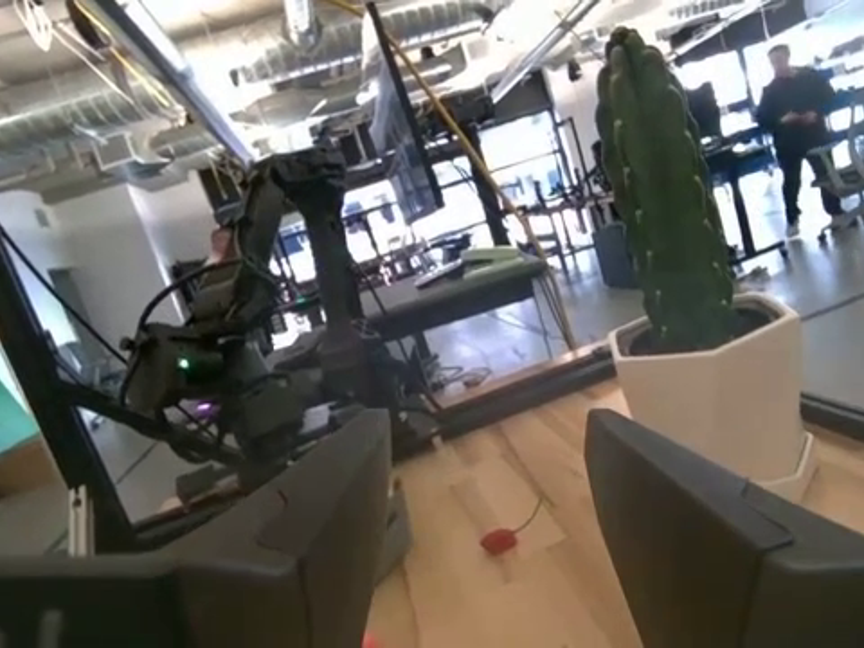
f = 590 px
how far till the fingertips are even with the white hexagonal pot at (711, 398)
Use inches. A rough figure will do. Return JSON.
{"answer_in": 10}
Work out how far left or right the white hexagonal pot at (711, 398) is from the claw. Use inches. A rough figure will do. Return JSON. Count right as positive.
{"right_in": 7}
